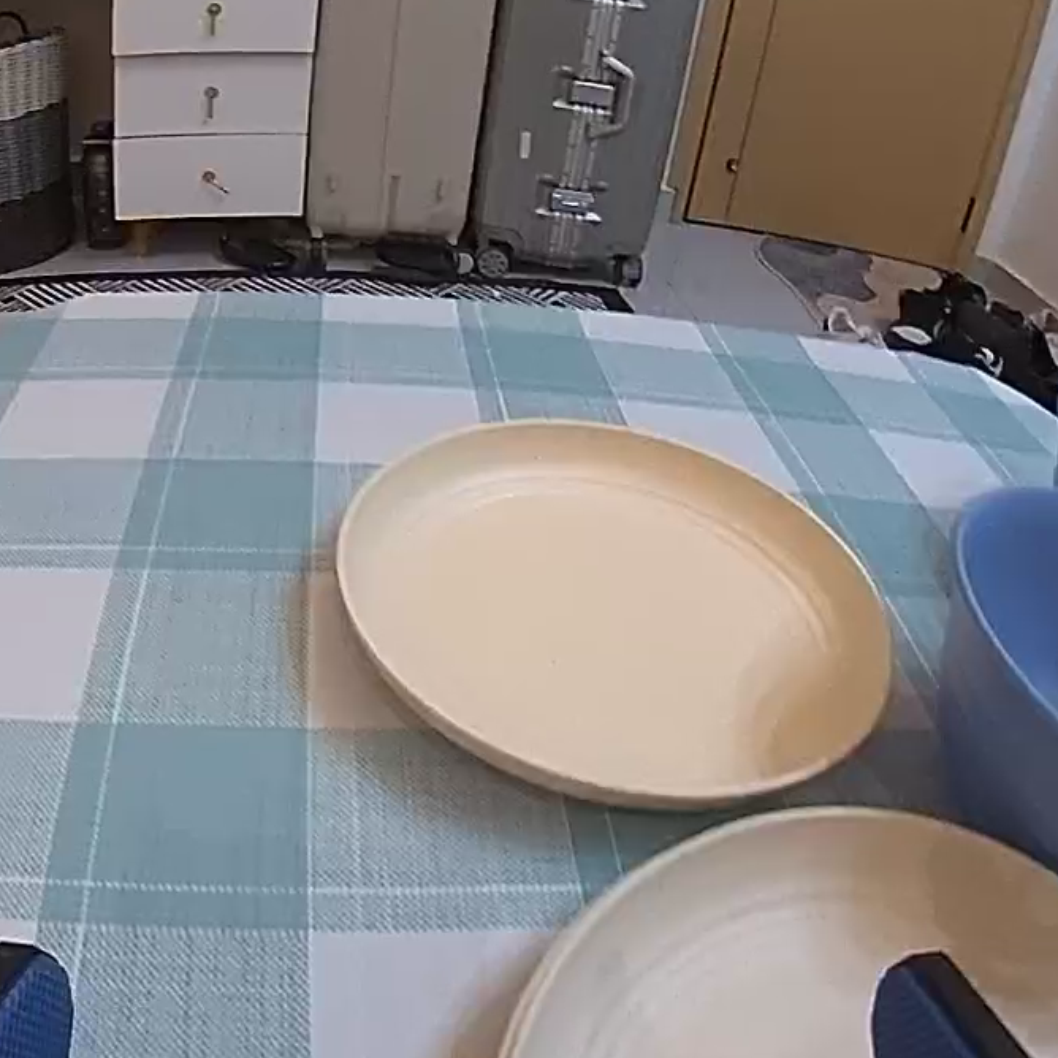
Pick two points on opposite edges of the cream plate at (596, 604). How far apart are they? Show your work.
True span ≈ 21.2 cm
Opposite edges: (340, 529), (884, 701)
Span in the image = √((884 - 340)² + (701 - 529)²) = 571 px
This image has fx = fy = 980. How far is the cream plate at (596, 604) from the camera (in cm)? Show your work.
Depth = focal length × true span / span in the image = 980 × 21.2 / 571 = 36.4 cm
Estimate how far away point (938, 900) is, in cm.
27.2
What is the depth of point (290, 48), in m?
1.499
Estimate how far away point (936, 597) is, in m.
0.436
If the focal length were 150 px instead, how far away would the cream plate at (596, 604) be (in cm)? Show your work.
Depth = focal length × true span / span in the image = 150 × 21.2 / 571 = 5.6 cm
